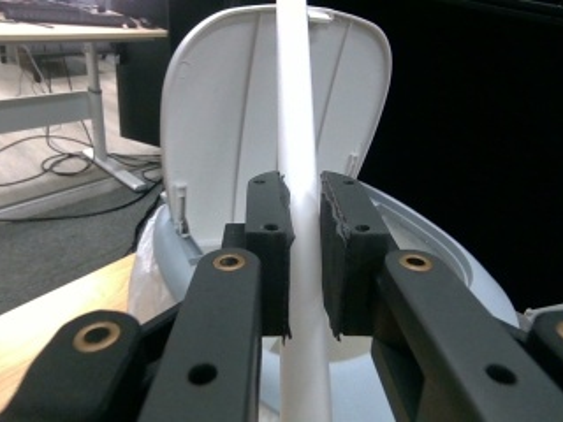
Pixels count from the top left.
| depth diff the spot at column 433, row 146 - the white stick at pixel column 296, row 176 | 0.90m |
| distance the white stick at pixel column 296, row 176 to the spot at column 433, row 146 | 1.00m |
| farther object (the spot at column 131, row 201 | the spot at column 131, row 375) | The spot at column 131, row 201 |
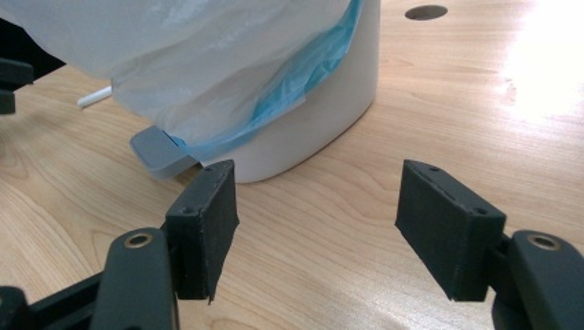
| depth diff the grey pedal at pixel column 159, row 151 - the spot at column 97, row 19 | 0.09m |
| distance the thin plastic liner at pixel column 207, row 62 to the grey pedal at pixel column 159, row 151 | 0.11m |
| farther object (the spot at column 300, row 239 | the thin plastic liner at pixel column 207, row 62) | The spot at column 300, row 239 |
